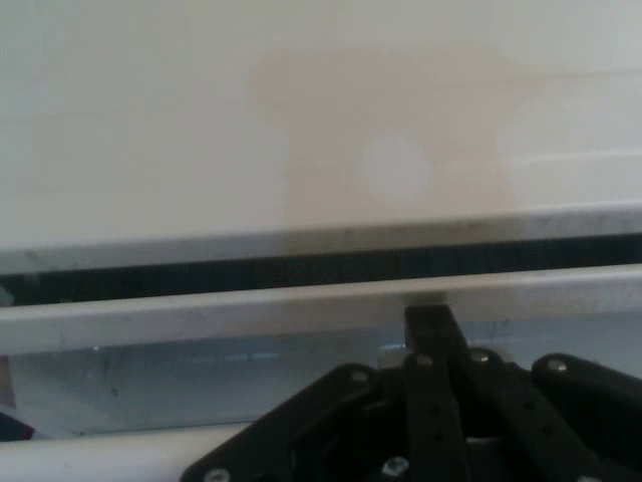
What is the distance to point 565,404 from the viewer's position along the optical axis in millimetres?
133

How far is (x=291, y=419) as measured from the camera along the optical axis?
0.117 meters

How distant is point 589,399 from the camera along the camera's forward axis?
0.129 metres

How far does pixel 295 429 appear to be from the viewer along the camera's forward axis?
0.114 m

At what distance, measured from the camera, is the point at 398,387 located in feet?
0.439

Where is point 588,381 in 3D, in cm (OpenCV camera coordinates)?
(5.6, 3.0, 12.9)

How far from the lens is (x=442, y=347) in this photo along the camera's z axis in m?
0.143

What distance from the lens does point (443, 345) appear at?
14.4 centimetres

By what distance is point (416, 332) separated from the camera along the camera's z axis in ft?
0.500

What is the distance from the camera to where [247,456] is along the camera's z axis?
0.106 m
